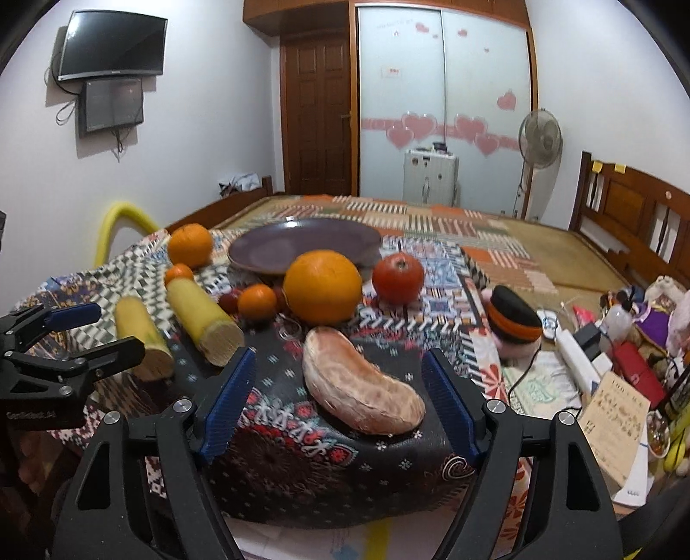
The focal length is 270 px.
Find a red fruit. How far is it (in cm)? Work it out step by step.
Position in the image: (399, 275)
Edge pixels: (387, 301), (408, 254)
Size in pixels = √((408 − 387)² + (301 − 254)²) = 51 px
True size ≈ 4.6 cm
Distance = focal length × true size ÷ size in pixels = 270 × 4.6 ÷ 51 = 24.4 cm
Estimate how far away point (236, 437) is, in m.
0.140
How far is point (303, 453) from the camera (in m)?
0.129
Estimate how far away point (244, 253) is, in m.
0.317
